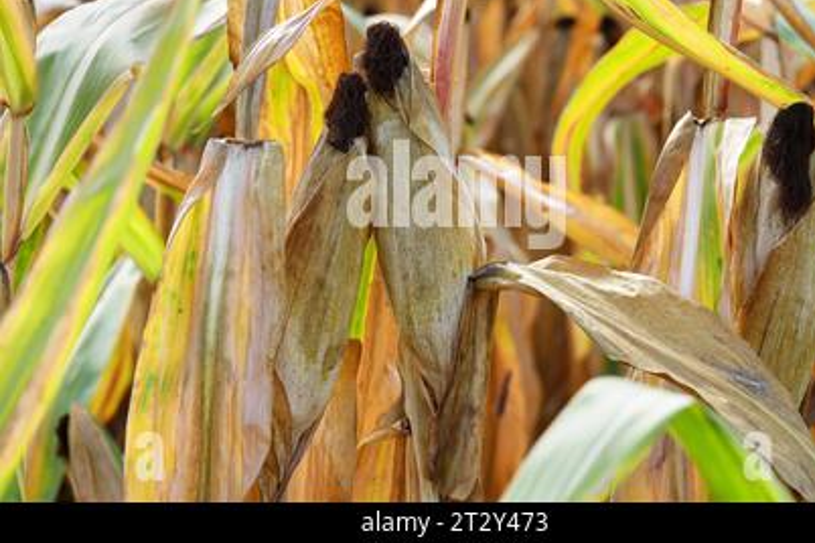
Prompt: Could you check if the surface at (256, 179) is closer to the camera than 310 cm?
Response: Yep.

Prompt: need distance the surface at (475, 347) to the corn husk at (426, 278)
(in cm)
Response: 5 cm.

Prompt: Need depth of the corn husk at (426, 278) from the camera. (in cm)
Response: 128 cm.

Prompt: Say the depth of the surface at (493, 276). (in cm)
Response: 128 cm.

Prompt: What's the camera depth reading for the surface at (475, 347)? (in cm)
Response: 130 cm.

